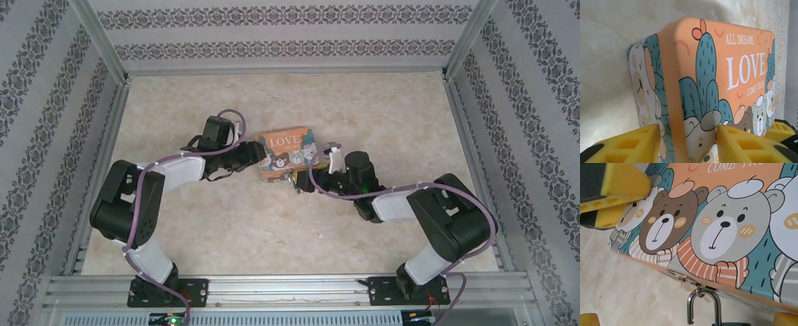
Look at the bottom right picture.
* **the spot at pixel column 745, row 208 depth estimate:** 10.8 centimetres
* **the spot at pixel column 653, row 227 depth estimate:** 15.2 centimetres
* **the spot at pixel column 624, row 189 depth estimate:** 16.0 centimetres
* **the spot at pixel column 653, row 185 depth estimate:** 17.8 centimetres
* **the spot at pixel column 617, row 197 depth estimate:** 15.9 centimetres
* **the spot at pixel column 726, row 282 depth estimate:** 9.6 centimetres
